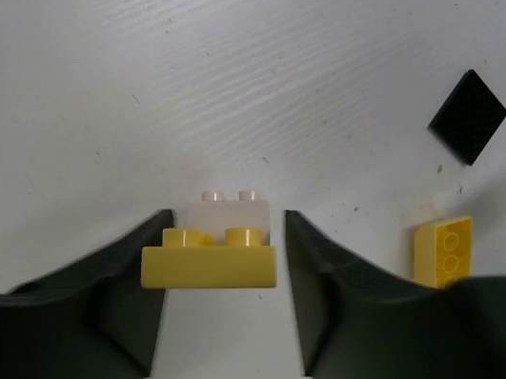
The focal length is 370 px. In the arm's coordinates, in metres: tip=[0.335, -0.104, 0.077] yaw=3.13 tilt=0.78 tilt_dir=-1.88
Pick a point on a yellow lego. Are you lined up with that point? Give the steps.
Yellow lego: pixel (441, 243)
Going straight down, the gripper lands at: (227, 217)
Error right in the image ≈ 0.158 m
Error up in the image ≈ -0.043 m
Image right, in the arm's axes = (cos(yaw), sin(yaw)) = (cos(3.13), sin(3.13)) = (-1.000, 0.012)
Image up, in the arm's axes = (-sin(yaw), cos(yaw)) = (-0.012, -1.000)
Move = error right * image right + error up * image up = 0.158 * (-1.000, 0.012) + (-0.043) * (-0.012, -1.000) = (-0.157, 0.045) m
Goal = tip + move = (0.335, -0.104) + (-0.157, 0.045) = (0.178, -0.059) m
Length of the move = sqrt((-0.157)^2 + 0.045^2) = 0.163 m
Lined up (within 0.02 m)? 0.163 >= 0.02, so no
